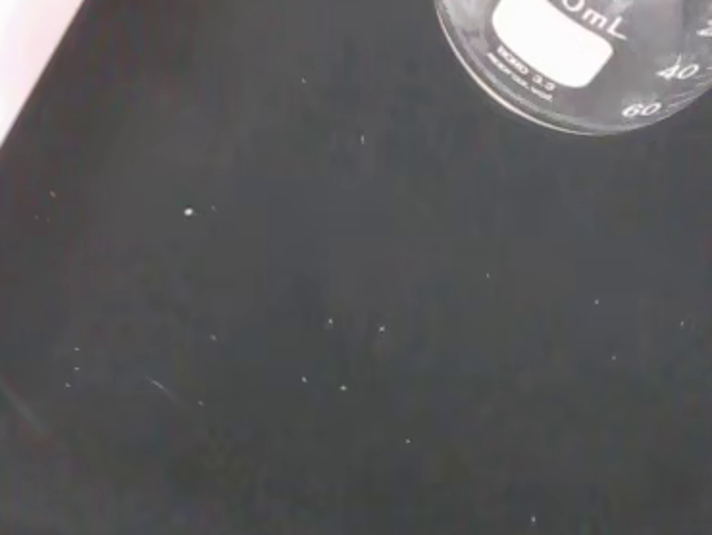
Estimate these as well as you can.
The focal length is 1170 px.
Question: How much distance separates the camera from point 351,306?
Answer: 14.2 inches.

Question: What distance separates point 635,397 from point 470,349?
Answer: 2.2 inches.

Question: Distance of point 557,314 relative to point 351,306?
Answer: 2.6 inches.

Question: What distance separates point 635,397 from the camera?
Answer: 14.4 inches.

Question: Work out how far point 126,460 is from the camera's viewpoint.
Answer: 12.8 inches.

